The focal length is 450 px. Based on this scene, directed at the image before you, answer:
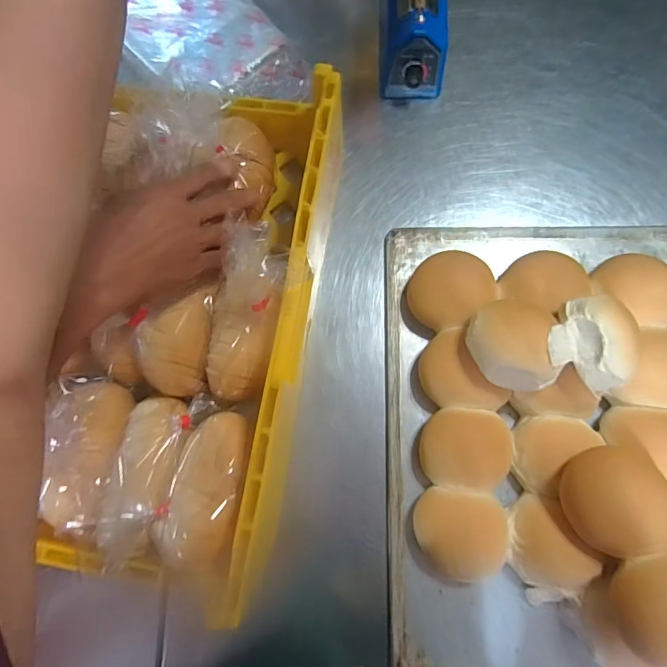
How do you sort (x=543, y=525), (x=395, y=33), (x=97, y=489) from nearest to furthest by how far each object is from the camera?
(x=97, y=489), (x=543, y=525), (x=395, y=33)

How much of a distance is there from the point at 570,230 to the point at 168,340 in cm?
43.9

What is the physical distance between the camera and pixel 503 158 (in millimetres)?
528

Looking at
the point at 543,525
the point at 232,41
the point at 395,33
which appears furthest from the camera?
the point at 232,41

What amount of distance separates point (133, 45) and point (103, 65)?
1.380 ft

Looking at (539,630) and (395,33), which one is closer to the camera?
(539,630)

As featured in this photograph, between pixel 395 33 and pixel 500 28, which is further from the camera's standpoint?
pixel 500 28

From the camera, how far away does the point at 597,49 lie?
54.0cm

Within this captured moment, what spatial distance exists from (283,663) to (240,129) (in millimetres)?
520

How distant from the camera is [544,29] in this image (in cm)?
55.9

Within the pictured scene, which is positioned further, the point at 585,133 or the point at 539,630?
the point at 585,133

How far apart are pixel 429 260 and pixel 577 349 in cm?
17.2

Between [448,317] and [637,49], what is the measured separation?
0.412m

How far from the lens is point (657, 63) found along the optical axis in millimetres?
534

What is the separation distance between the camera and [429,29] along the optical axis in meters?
0.482

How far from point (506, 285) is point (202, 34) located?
1.544 ft

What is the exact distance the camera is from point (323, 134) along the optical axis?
0.409 meters

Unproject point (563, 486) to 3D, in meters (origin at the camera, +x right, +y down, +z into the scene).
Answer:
(0.201, 0.133, 0.395)

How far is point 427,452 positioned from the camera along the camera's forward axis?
430 millimetres

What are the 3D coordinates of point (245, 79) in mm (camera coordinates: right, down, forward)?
(-104, -302, 536)

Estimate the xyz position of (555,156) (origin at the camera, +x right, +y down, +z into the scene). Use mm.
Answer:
(257, -206, 525)

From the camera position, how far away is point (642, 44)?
0.543m

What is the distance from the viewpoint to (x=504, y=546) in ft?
1.364
